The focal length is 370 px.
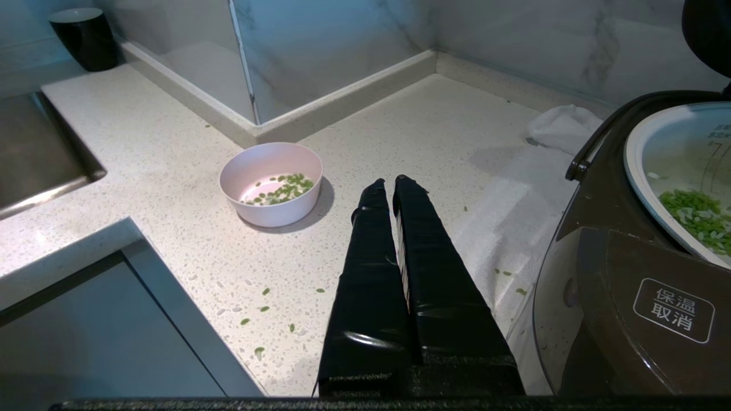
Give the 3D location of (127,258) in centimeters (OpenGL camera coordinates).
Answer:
(-31.0, -6.6, -47.8)

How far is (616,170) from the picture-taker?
0.231 metres

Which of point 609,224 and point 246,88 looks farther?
point 246,88

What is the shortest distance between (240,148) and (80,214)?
20.8 cm

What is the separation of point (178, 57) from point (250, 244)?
14.35 inches

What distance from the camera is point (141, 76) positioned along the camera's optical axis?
0.705 meters

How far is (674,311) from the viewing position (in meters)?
0.126

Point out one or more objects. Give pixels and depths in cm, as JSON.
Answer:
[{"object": "white cloth", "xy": [562, 126], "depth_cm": 50.8}, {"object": "bowl", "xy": [272, 182], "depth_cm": 47.2}, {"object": "worktop", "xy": [189, 170], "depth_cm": 49.6}, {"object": "rice cooker", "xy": [639, 297], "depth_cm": 13.1}, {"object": "pot", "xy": [679, 170], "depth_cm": 29.7}]

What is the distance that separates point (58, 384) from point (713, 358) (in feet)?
2.207

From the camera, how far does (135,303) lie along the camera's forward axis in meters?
0.520

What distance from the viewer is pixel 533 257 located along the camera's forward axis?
0.381 meters

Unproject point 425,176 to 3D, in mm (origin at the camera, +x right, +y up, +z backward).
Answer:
(81, 43, -486)

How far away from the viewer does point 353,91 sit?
58.3 centimetres

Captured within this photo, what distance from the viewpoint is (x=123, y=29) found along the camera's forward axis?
70.3 cm

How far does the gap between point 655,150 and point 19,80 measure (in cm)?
99.8

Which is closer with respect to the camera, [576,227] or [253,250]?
[576,227]

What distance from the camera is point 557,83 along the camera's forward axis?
0.586 m

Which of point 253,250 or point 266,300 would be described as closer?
point 266,300
